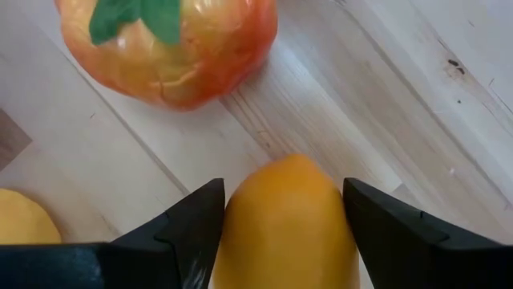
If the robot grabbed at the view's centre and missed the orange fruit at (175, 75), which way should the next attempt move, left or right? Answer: left
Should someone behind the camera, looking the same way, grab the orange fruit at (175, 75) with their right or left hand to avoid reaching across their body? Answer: left
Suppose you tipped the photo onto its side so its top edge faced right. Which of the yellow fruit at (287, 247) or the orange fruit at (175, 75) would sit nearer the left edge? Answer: the yellow fruit
